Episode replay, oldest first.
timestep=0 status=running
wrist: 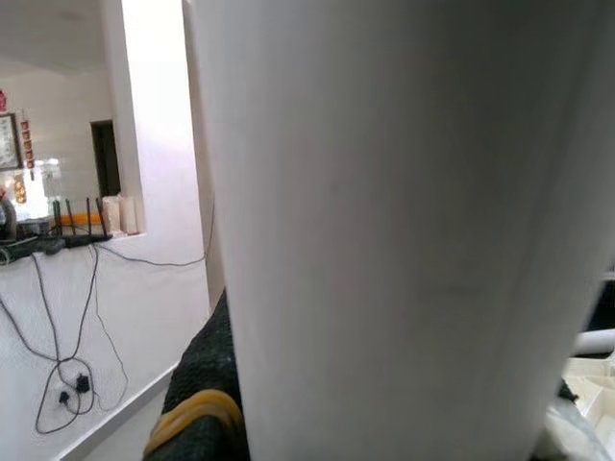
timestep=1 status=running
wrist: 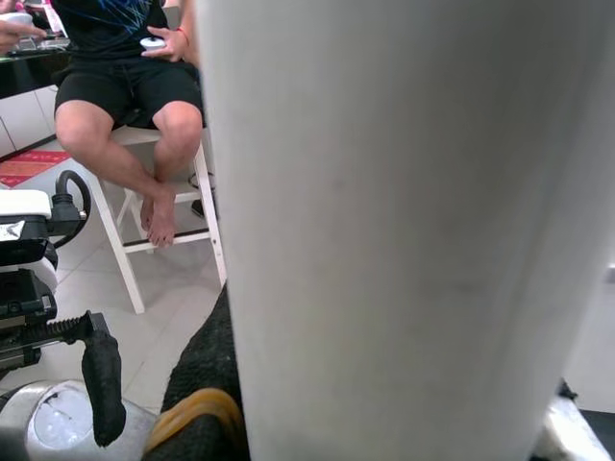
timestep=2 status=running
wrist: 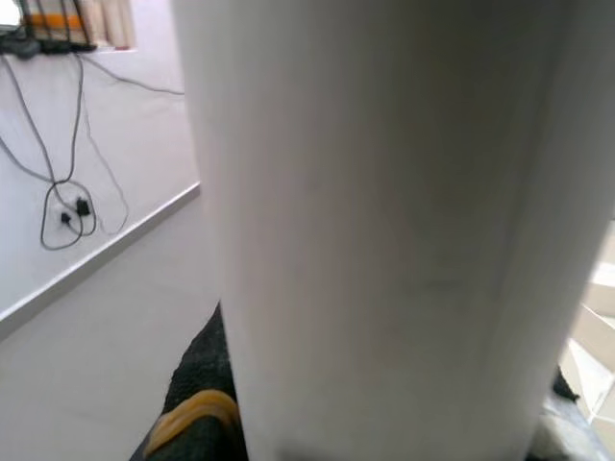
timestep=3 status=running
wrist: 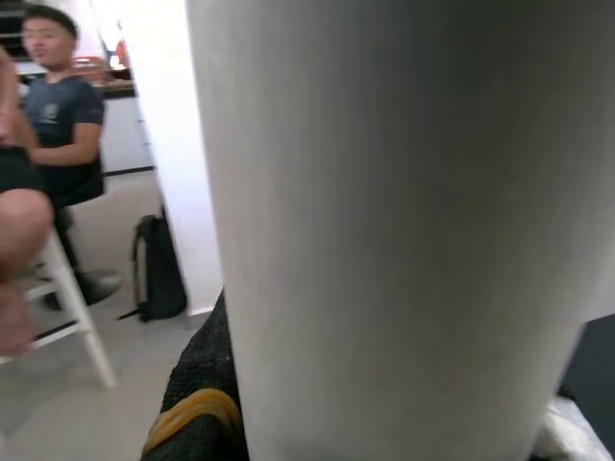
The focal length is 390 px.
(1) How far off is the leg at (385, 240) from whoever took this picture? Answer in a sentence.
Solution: Relative to the camera, the leg at (385, 240) sits at a depth of 51 millimeters.
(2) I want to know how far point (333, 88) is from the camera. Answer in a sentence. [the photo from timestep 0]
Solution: The distance between the camera and point (333, 88) comes out to 45 millimeters.
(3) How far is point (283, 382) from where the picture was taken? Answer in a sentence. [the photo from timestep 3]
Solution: Point (283, 382) has a depth from the camera of 62 millimeters.
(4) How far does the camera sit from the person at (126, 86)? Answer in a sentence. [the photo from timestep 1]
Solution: In camera coordinates, the person at (126, 86) has a depth of 1091 millimeters.
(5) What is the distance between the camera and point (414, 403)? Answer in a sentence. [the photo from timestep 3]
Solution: From where the picture was taken, point (414, 403) is about 61 millimeters away.
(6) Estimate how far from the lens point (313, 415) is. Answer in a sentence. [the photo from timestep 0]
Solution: Looking through the camera, point (313, 415) is about 57 millimeters away.
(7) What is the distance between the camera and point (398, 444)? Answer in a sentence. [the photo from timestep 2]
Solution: Judging by eye, point (398, 444) is 65 millimeters from the camera.
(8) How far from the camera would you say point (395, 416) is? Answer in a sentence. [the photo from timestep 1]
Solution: The distance from the camera to point (395, 416) is 65 millimeters.
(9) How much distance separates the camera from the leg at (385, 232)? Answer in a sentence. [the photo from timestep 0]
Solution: Looking through the camera, the leg at (385, 232) is about 50 millimeters away.
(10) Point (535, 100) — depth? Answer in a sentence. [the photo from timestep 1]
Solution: Looking through the camera, point (535, 100) is about 47 millimeters away.
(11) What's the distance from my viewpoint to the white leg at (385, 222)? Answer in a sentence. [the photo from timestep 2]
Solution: The photo places the white leg at (385, 222) at a depth of 49 millimeters.
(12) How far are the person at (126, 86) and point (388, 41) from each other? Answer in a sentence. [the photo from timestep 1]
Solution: Going straight from the person at (126, 86) to point (388, 41) covers 1223 millimeters.
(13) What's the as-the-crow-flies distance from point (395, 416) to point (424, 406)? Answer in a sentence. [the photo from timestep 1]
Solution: A string stretched from point (395, 416) to point (424, 406) would measure 5 millimeters.
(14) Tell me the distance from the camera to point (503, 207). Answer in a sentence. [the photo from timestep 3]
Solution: Measured from the camera, point (503, 207) is 49 millimeters away.
